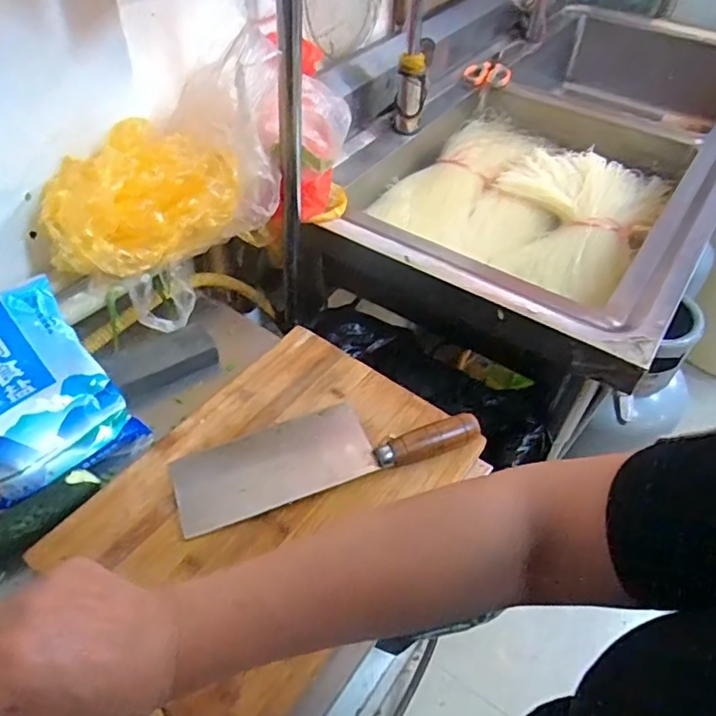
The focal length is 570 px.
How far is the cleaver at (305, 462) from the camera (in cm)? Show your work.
Edge pixels: (177, 517), (474, 417)
True size ≈ 30.6 cm
Apparent size = √((474 - 177)² + (517 - 417)²) = 313 px
Depth = focal length · true size / apparent size = 570 · 30.6 / 313 = 55.7 cm
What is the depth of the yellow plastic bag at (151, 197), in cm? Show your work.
Edge pixels: (40, 197), (239, 197)
True size ≈ 21.0 cm
Apparent size = 239 - 40 = 199 px
Depth = focal length · true size / apparent size = 570 · 21.0 / 199 = 60.2 cm
